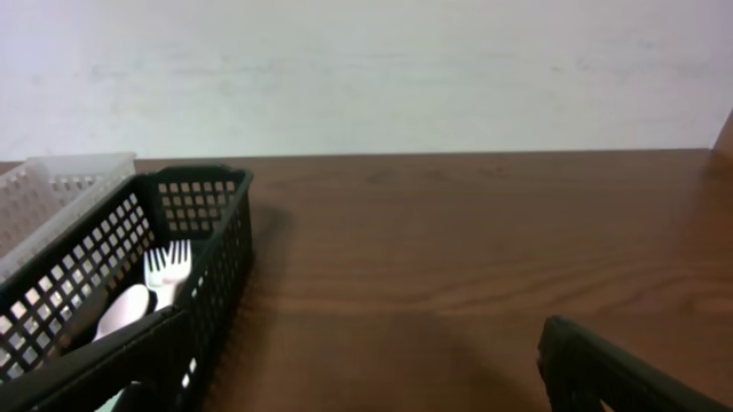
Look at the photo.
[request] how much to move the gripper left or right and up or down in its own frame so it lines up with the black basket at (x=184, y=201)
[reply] The gripper should go 194 mm to the left and 92 mm down.
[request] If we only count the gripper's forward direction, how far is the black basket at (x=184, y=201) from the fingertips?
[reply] The black basket at (x=184, y=201): 290 mm.
